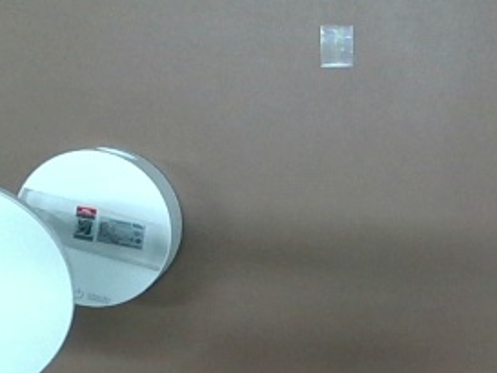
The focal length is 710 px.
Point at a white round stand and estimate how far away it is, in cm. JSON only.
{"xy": [104, 199], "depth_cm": 51.7}
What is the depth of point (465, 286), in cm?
55.6
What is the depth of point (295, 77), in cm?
52.5
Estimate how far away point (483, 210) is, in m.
0.544
